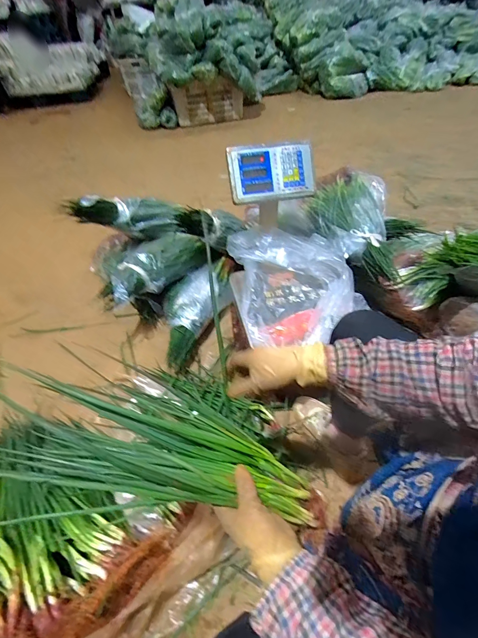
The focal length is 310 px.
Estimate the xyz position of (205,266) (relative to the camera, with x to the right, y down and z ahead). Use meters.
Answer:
(-0.124, -0.195, 1.165)

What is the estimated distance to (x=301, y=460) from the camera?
0.799m

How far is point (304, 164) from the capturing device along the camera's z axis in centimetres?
88.2

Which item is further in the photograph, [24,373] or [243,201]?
[24,373]

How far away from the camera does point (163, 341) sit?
108.4 centimetres

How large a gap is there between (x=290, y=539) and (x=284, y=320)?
50.8cm

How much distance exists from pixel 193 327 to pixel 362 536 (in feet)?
2.374

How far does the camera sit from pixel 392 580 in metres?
0.353

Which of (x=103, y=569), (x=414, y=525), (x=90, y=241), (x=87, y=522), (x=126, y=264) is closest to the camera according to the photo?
(x=414, y=525)

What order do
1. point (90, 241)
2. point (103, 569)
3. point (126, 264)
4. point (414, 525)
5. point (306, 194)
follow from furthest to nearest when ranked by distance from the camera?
point (90, 241)
point (126, 264)
point (306, 194)
point (103, 569)
point (414, 525)

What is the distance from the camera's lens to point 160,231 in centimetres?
122.2

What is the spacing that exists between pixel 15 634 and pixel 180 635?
0.313m

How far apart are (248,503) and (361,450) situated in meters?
0.450

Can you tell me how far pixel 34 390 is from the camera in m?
0.989

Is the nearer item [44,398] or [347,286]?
[347,286]

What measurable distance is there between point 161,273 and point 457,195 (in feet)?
5.187

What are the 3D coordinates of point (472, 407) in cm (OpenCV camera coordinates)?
(24.0, 9.1, 32.3)

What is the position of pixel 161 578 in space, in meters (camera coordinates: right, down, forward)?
(-0.138, 0.464, 0.560)

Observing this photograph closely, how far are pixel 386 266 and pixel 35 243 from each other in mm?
1739

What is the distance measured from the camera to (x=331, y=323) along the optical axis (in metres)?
0.685

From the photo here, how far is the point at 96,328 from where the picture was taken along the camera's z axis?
112.4cm

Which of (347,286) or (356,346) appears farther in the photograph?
(347,286)

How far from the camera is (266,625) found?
29.3 cm
